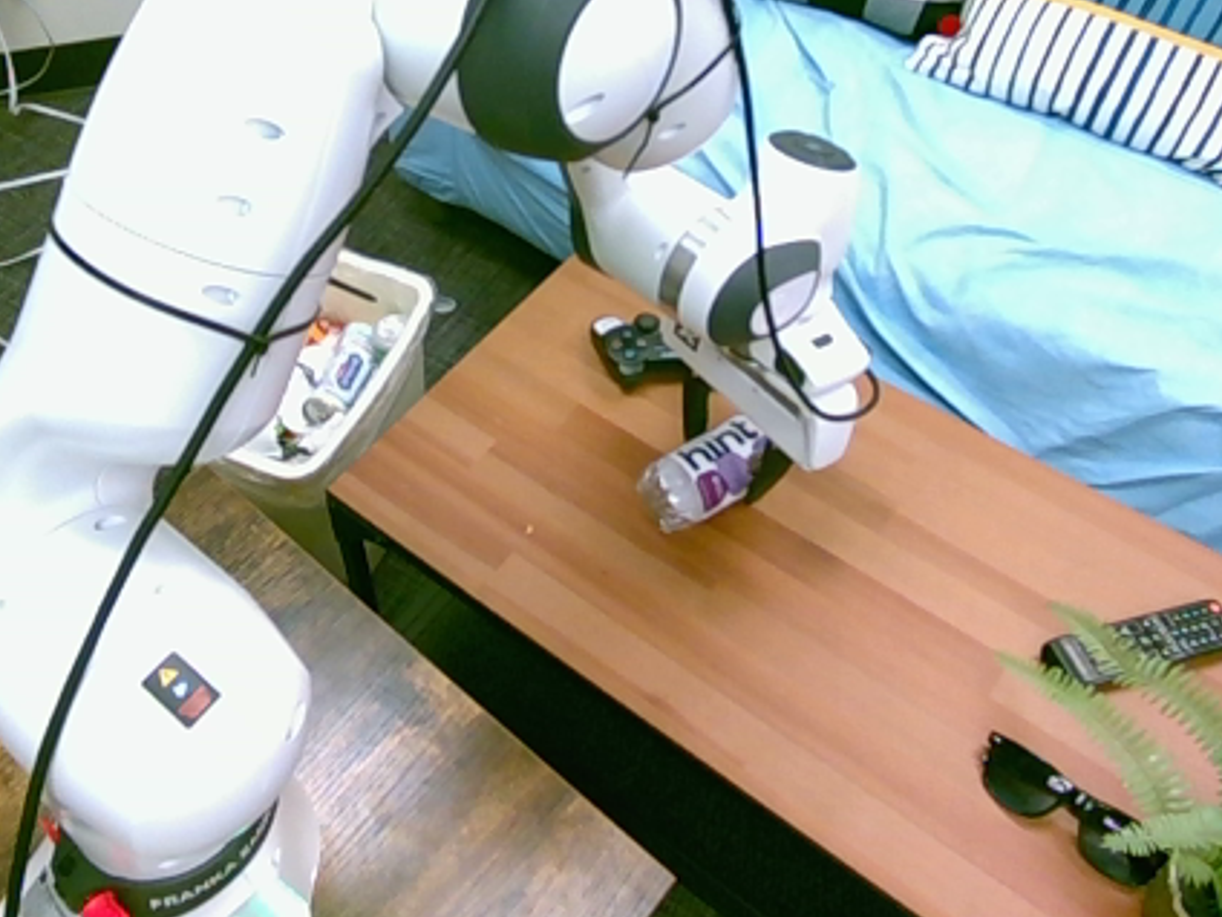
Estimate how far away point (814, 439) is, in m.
0.88
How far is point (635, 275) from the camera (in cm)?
82.2
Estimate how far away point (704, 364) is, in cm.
98.7
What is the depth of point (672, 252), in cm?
79.4
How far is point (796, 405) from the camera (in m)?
0.90
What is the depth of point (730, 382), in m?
0.96
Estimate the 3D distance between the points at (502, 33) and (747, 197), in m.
0.43
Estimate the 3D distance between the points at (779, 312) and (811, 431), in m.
0.14
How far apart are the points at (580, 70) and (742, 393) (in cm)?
59.9
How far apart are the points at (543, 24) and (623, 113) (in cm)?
4.6
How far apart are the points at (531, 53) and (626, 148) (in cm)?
5.8
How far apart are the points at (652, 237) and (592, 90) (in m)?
0.40
